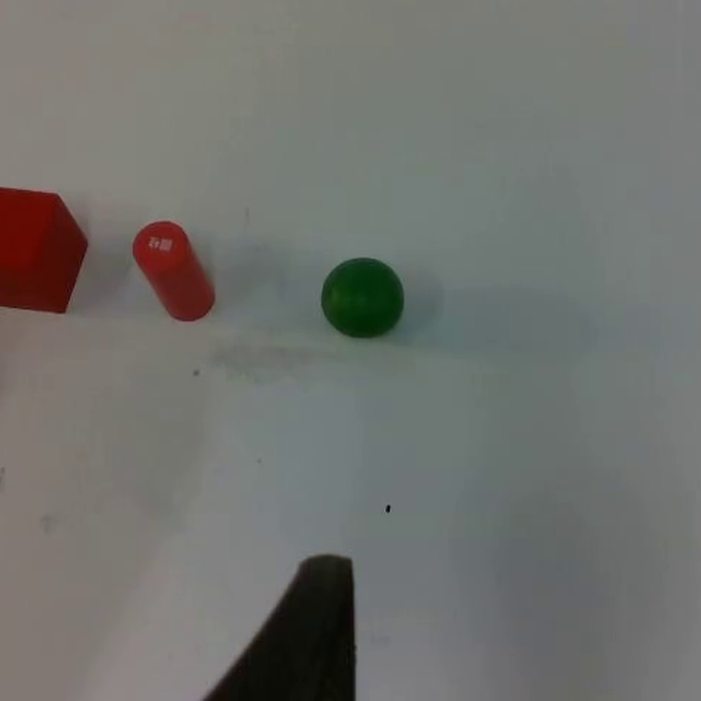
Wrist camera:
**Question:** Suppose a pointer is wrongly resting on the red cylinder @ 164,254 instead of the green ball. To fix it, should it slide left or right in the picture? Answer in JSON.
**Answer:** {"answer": "right"}

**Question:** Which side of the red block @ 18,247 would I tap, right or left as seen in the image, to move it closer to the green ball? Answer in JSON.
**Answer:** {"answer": "left"}

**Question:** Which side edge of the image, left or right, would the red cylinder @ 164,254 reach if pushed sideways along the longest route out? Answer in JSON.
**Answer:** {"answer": "right"}

